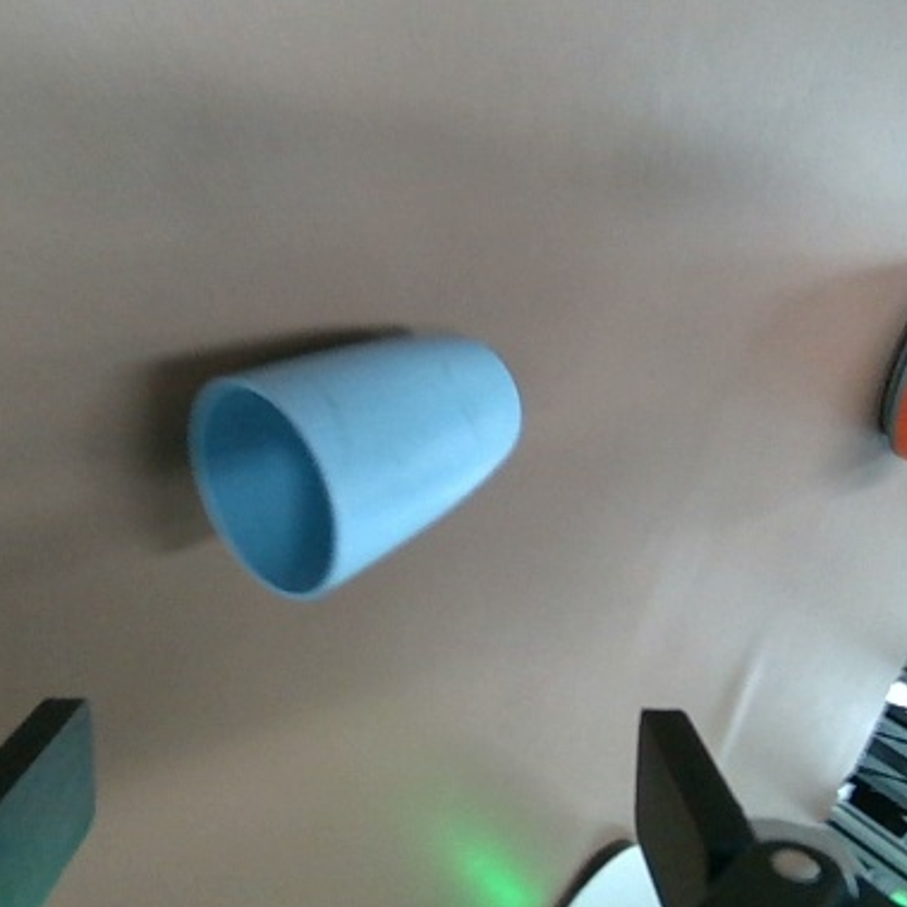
left/right shift for the cup ... 1 centimeter left.
the cup depth from viewpoint ... 28 centimeters.
